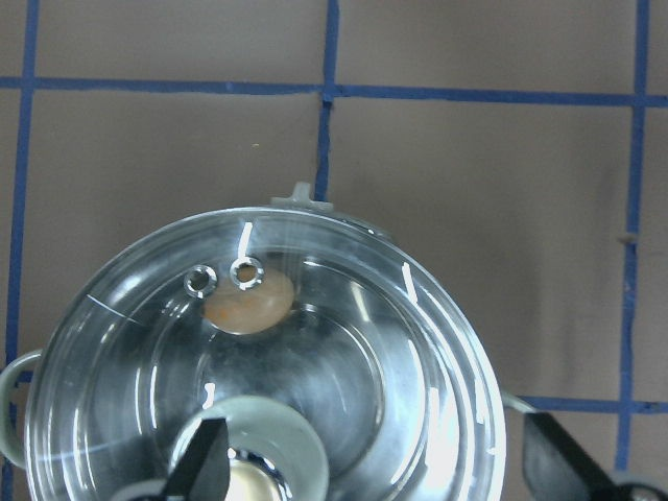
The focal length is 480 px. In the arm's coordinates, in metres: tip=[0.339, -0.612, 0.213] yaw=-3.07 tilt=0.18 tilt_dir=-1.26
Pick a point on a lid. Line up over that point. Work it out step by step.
Lid: at (288, 307)
Spot straight below the gripper: (366, 354)
Offset right in the picture: about -0.052 m
Offset up in the picture: about 0.035 m
Picture right, in the arm's axes = (cos(yaw), sin(yaw)) = (cos(-3.07), sin(-3.07)) = (-0.997, -0.072)
Picture up, in the arm's axes = (-sin(yaw), cos(yaw)) = (0.072, -0.997)
Move = offset right * picture right + offset up * picture up = -0.052 * (-0.997, -0.072) + 0.035 * (0.072, -0.997) = (0.054, -0.031) m
Goal = tip + move = (0.339, -0.612) + (0.054, -0.031) = (0.393, -0.643) m
Distance to move = sqrt(0.054^2 + (-0.031)^2) = 0.062 m
Already lined up (within 0.02 m)? 0.062 >= 0.02, so no
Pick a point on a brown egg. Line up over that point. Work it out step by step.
Brown egg: at (240, 312)
Spot straight below the gripper: (366, 354)
Offset right in the picture: about -0.082 m
Offset up in the picture: about 0.032 m
Picture right, in the arm's axes = (cos(yaw), sin(yaw)) = (cos(-3.07), sin(-3.07)) = (-0.997, -0.072)
Picture up, in the arm's axes = (-sin(yaw), cos(yaw)) = (0.072, -0.997)
Move = offset right * picture right + offset up * picture up = -0.082 * (-0.997, -0.072) + 0.032 * (0.072, -0.997) = (0.084, -0.026) m
Goal = tip + move = (0.339, -0.612) + (0.084, -0.026) = (0.423, -0.638) m
Distance to move = sqrt(0.084^2 + (-0.026)^2) = 0.088 m
Already lined up (within 0.02 m)? 0.088 >= 0.02, so no
